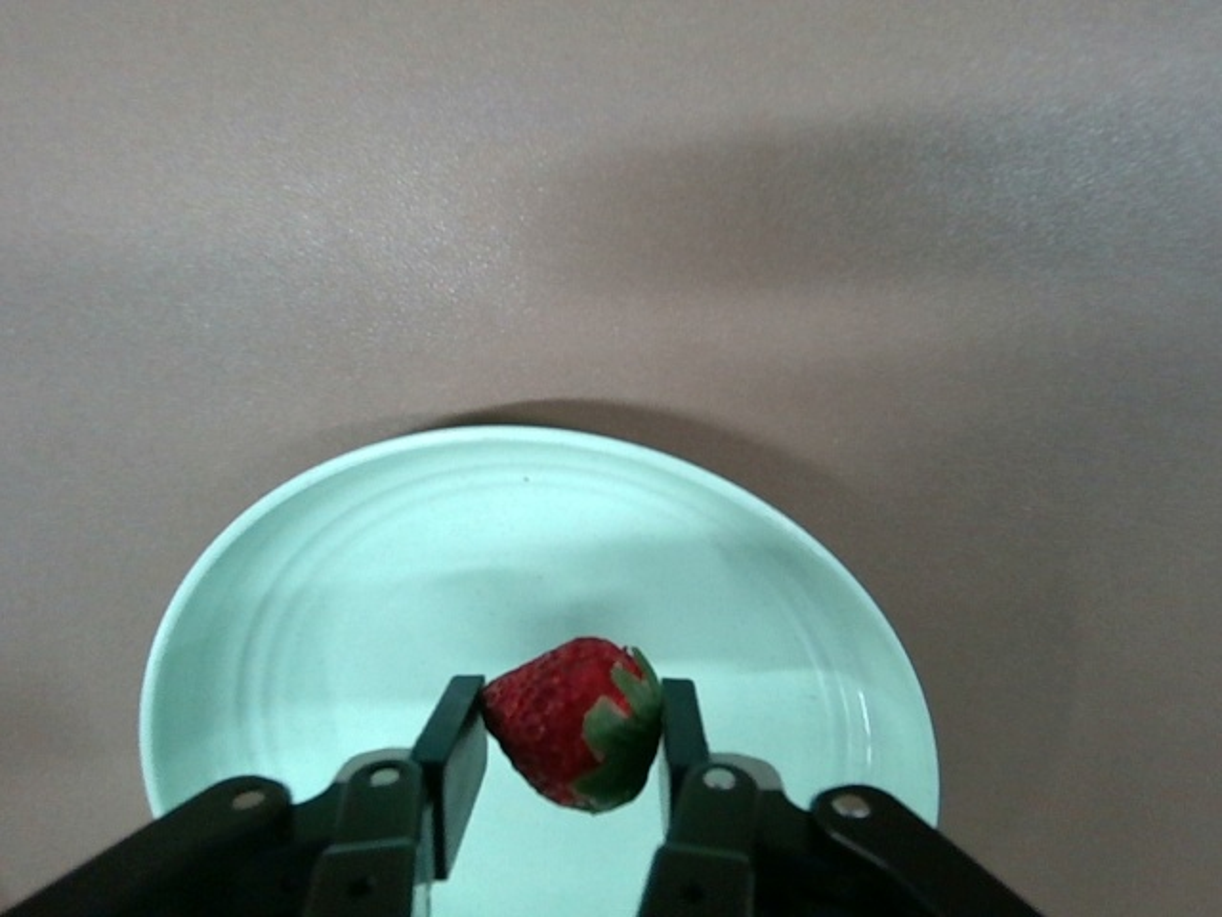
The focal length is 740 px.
The red strawberry less wide than 0.07 m? Answer yes or no.
=> yes
